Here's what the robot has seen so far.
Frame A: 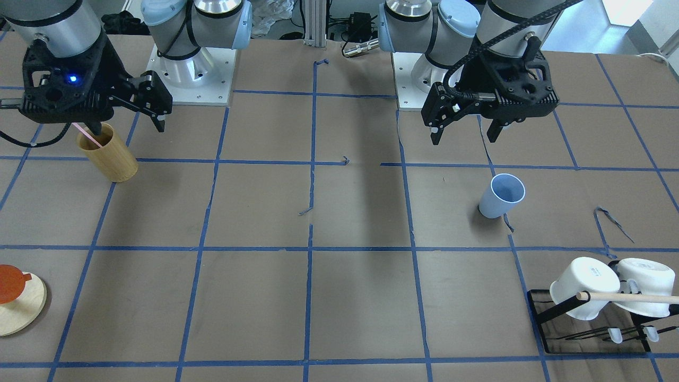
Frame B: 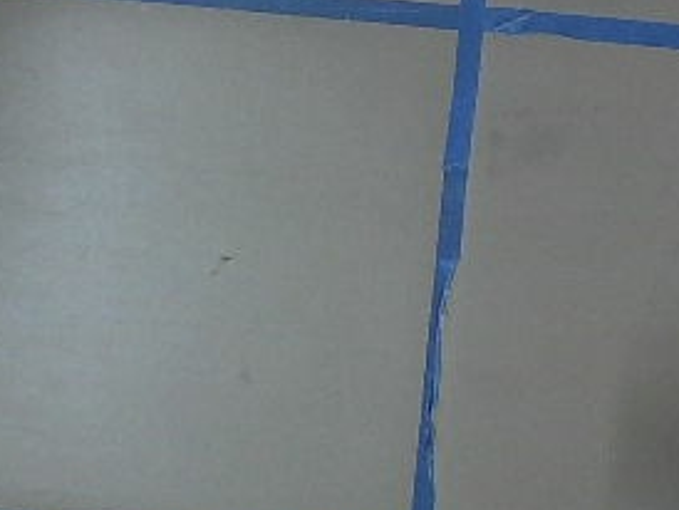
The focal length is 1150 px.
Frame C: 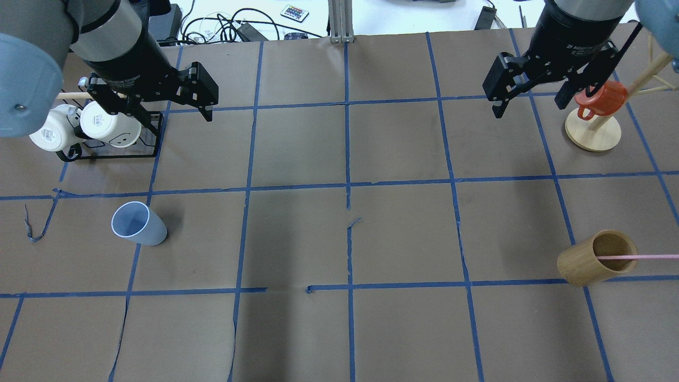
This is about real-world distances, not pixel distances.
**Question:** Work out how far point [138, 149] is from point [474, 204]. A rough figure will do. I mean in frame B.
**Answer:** About 0.14 meters apart.

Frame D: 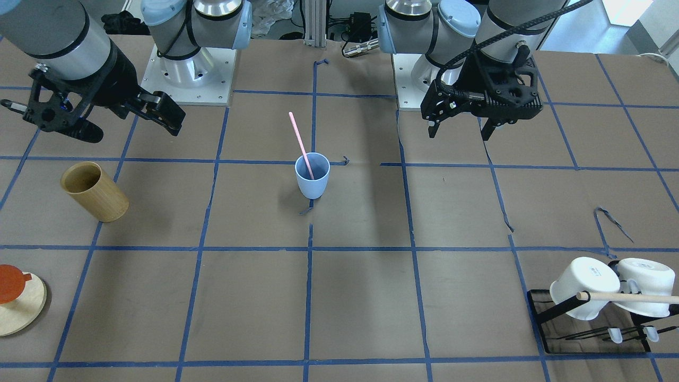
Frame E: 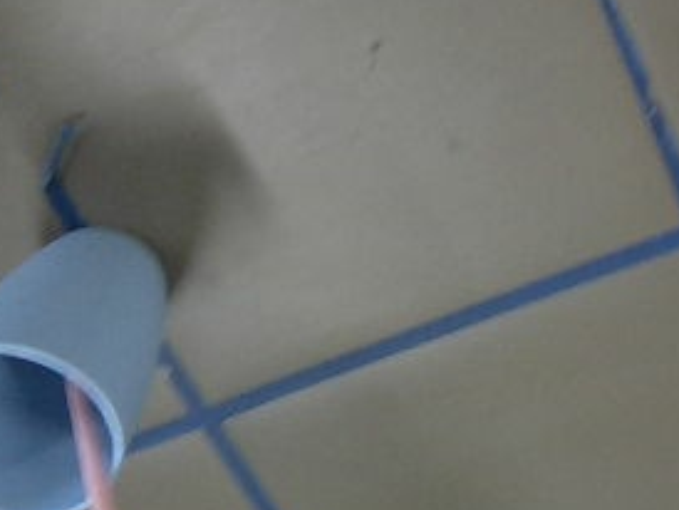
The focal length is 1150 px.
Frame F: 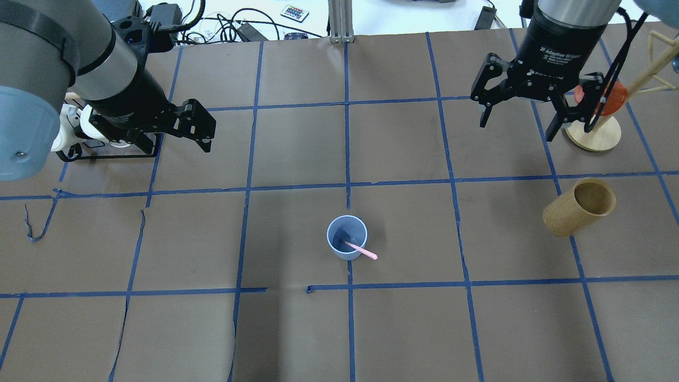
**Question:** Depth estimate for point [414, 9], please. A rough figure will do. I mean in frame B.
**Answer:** Roughly 0.46 meters from the viewpoint.

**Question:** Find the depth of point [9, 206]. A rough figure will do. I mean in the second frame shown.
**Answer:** Point [9, 206] sits about 0.50 meters away.

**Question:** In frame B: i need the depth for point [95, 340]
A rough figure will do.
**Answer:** 0.51 meters.

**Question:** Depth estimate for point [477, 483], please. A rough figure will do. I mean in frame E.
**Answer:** Around 0.54 meters.

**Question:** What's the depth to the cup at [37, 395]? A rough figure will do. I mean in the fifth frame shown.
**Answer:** It's about 0.47 meters away.

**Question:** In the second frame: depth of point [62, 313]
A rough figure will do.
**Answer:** Close to 0.51 meters.

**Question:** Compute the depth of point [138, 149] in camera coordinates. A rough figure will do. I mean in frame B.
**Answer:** Roughly 0.49 meters from the viewpoint.

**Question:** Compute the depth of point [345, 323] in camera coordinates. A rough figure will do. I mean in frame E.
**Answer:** The camera is 0.51 meters from point [345, 323].

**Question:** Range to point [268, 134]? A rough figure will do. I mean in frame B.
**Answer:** Approximately 0.48 meters.

